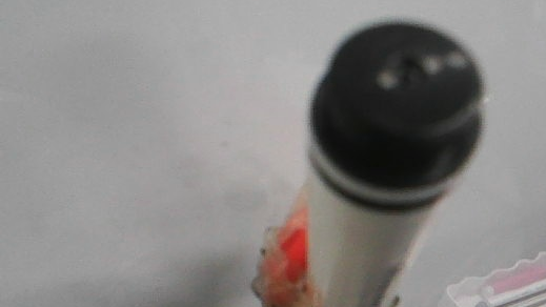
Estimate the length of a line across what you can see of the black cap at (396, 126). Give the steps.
Actual span ≈ 2.1 cm
Edge pixels: (396, 23), (396, 188)
Apparent span = 188 - 23 = 165 px
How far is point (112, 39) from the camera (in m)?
0.080
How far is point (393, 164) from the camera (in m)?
0.062
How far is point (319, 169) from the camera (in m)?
0.067
